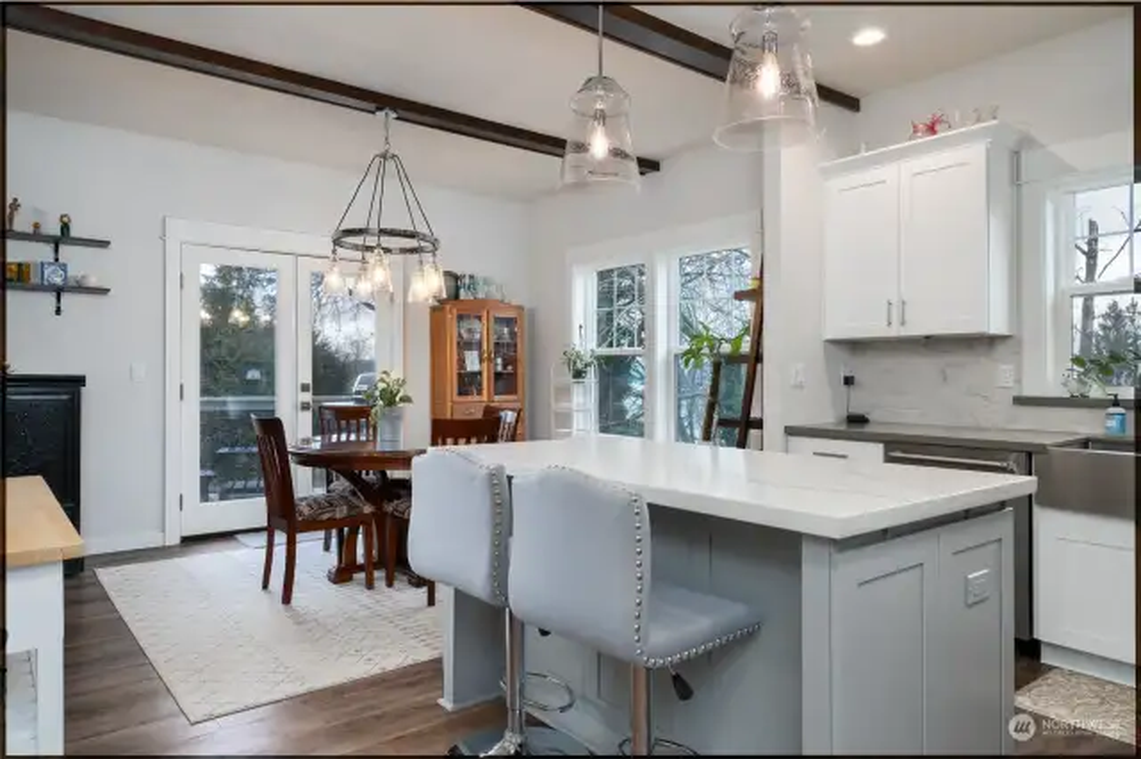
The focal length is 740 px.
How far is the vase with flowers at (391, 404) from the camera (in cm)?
400.4
